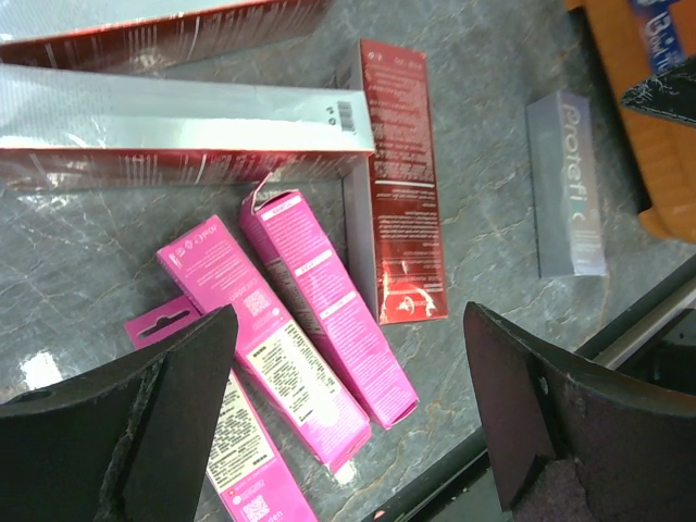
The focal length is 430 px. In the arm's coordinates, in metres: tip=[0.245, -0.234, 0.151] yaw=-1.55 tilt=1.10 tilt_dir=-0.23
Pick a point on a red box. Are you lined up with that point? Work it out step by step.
Red box: pixel (95, 35)
Where the gripper would land if lowered vertically: (269, 322)
Offset right in the picture ≈ -0.097 m
Offset up in the picture ≈ 0.136 m
Picture right, in the arm's axes = (cos(yaw), sin(yaw)) = (cos(-1.55), sin(-1.55)) = (0.021, -1.000)
Picture up, in the arm's axes = (-sin(yaw), cos(yaw)) = (1.000, 0.021)
Move = offset right × picture right + offset up × picture up = -0.097 × (0.021, -1.000) + 0.136 × (1.000, 0.021) = (0.134, 0.100) m
Goal = tip + move = (0.245, -0.234) + (0.134, 0.100) = (0.379, -0.134) m
Distance to move = √(0.134² + 0.100²) = 0.167 m
Lined up (within 0.02 m)? 0.167 ≥ 0.02, so no
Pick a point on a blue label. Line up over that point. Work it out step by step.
Blue label: pixel (658, 32)
Where the gripper would land if lowered vertically: (269, 322)
Offset right in the picture ≈ 0.342 m
Offset up in the picture ≈ 0.265 m
Picture right, in the arm's axes = (cos(yaw), sin(yaw)) = (cos(-1.55), sin(-1.55)) = (0.021, -1.000)
Picture up, in the arm's axes = (-sin(yaw), cos(yaw)) = (1.000, 0.021)
Move = offset right × picture right + offset up × picture up = 0.342 × (0.021, -1.000) + 0.265 × (1.000, 0.021) = (0.272, -0.336) m
Goal = tip + move = (0.245, -0.234) + (0.272, -0.336) = (0.517, -0.570) m
Distance to move = √(0.272² + (-0.336)²) = 0.432 m
Lined up before moving (within 0.02 m)? 0.432 ≥ 0.02, so no
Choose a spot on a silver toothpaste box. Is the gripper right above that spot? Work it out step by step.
Silver toothpaste box: pixel (569, 223)
Where the gripper would land if lowered vertically: (269, 322)
Offset right in the picture ≈ 0.262 m
Offset up in the picture ≈ 0.087 m
Picture right, in the arm's axes = (cos(yaw), sin(yaw)) = (cos(-1.55), sin(-1.55)) = (0.021, -1.000)
Picture up, in the arm's axes = (-sin(yaw), cos(yaw)) = (1.000, 0.021)
Move = offset right × picture right + offset up × picture up = 0.262 × (0.021, -1.000) + 0.087 × (1.000, 0.021) = (0.093, -0.260) m
Goal = tip + move = (0.245, -0.234) + (0.093, -0.260) = (0.338, -0.494) m
Distance to move = √(0.093² + (-0.260)²) = 0.276 m
Lined up (within 0.02 m)? 0.276 ≥ 0.02, so no
